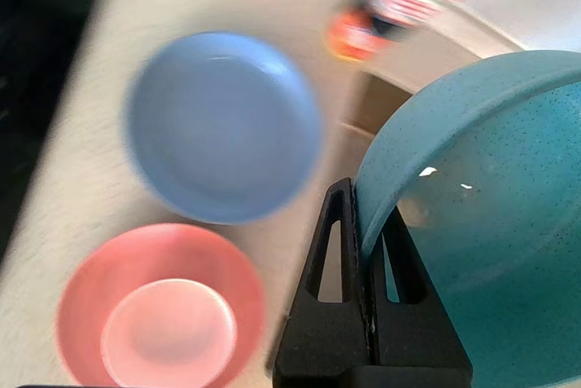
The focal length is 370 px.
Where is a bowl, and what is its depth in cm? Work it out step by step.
Pixel: (226, 122)
Opposite edges: (127, 128), (320, 128)
Apparent span = 320 - 127 = 193 px
Real span: about 20.0 cm
Distance from the camera = focal length * real span / apparent span = 370 * 20.0 / 193 = 38.3 cm
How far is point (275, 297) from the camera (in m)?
0.433
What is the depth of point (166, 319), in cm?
37.3
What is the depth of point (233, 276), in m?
0.403
